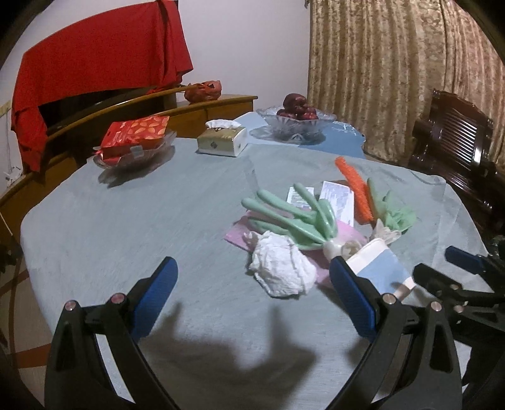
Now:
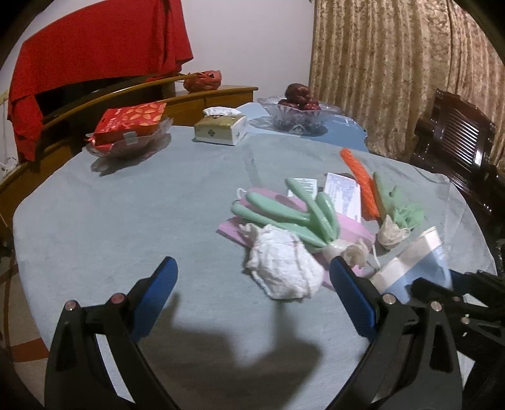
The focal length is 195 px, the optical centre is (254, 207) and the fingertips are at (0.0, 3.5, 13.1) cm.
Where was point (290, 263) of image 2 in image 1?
[286, 263]
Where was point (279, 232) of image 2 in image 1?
[276, 237]
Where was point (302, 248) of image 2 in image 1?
[296, 250]
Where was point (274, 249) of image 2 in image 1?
[272, 252]
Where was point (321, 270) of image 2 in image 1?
[314, 268]
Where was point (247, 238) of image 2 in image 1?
[250, 244]
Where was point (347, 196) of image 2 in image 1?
[341, 203]
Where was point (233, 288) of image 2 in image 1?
[236, 288]
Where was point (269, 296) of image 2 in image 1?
[269, 294]
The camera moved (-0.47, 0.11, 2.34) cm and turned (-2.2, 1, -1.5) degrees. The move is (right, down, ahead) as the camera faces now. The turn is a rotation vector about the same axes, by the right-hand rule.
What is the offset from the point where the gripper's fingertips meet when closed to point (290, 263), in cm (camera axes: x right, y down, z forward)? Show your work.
Same point in image 1: (286, 263)
Lens distortion: small
With the camera's turn undone = (286, 263) rotated by (2.2, -1, 1.5) degrees = (281, 256)
Disparity in x = 281 - 290 = -9 px, too small to triangulate
Estimated depth ≈ 16.4 cm
Right of the camera ≈ 3.1 cm
Down from the camera ≈ 5.0 cm
From the fingertips = (right, down, depth) - fingertips = (3.1, 5.0, 16.4) - (0.0, 3.5, 13.1) = (3.1, 1.5, 3.3) cm
Between the fingers? no
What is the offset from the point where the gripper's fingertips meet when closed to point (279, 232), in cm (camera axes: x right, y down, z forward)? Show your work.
Same point in image 1: (276, 237)
Lens distortion: small
With the camera's turn undone = (276, 237) rotated by (2.2, -1, 1.5) degrees = (272, 230)
Disparity in x = 272 - 279 = -7 px, too small to triangulate
Estimated depth ≈ 18.6 cm
Right of the camera = (x - centre x) · depth / focal length = (279 - 254) · 18.6 / 195 = 2.4 cm
Down from the camera = (y - centre y) · depth / focal length = (232 - 207) · 18.6 / 195 = 2.4 cm
From the fingertips = (right, down, depth) - fingertips = (2.4, 2.4, 18.6) - (0.0, 3.5, 13.1) = (2.4, -1.1, 5.5) cm
Between the fingers? no
